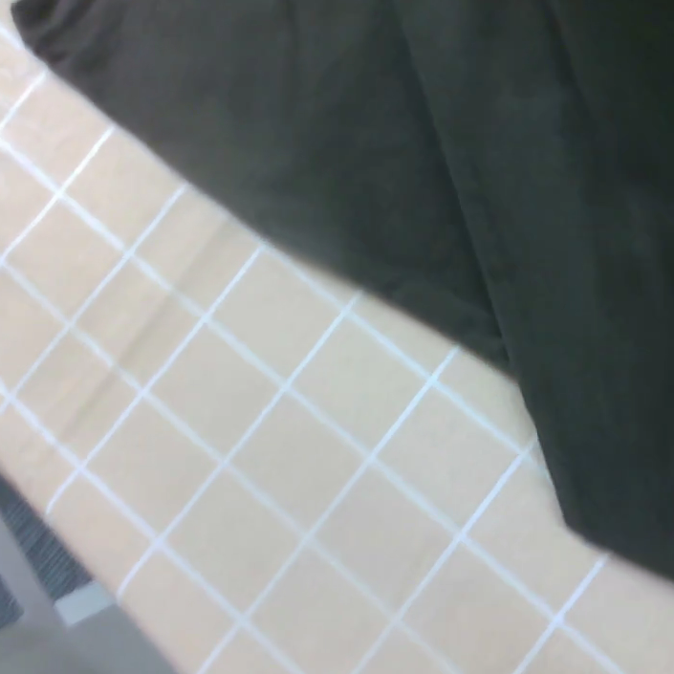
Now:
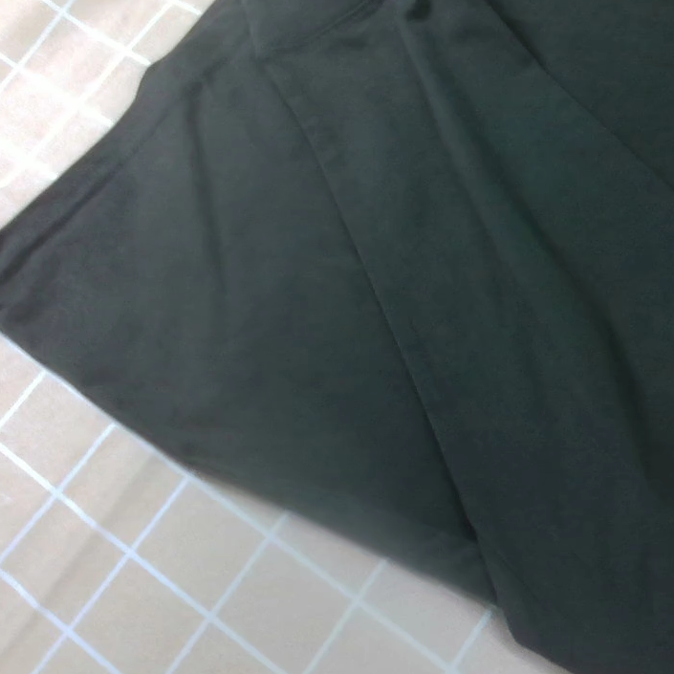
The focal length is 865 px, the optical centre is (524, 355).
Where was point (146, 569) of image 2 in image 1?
[221, 335]
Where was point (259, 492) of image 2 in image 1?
[335, 266]
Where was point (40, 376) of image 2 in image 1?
[109, 130]
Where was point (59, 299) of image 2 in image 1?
[126, 49]
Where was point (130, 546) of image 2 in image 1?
[205, 311]
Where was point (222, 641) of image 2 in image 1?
[297, 410]
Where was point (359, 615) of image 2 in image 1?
[435, 396]
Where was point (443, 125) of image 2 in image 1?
out of view
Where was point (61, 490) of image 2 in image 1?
[134, 251]
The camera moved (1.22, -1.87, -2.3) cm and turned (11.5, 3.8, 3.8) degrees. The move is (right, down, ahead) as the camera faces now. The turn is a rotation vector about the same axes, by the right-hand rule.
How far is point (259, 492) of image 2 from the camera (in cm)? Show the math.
In image 1: (335, 266)
Lens distortion: small
Without the rotation = (335, 266) rotated by (-11.5, -3.8, -3.8) degrees = (274, 455)
Disparity in y = 455 - 492 = -37 px
Pixels from centre = 455 - 355 = 100 px
Depth = (focal length * move down - pixels from centre * move ahead) / disparity = (865 * (-1.87) - 100 * (-2.3)) / (-37) = (-1617.55 - (-230)) / (-37) = -1387.55 / (-37) = 37.5 cm
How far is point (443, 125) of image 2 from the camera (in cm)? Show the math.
In image 1: out of view, so can't triangulate
Estimated depth ~ 43.3 cm
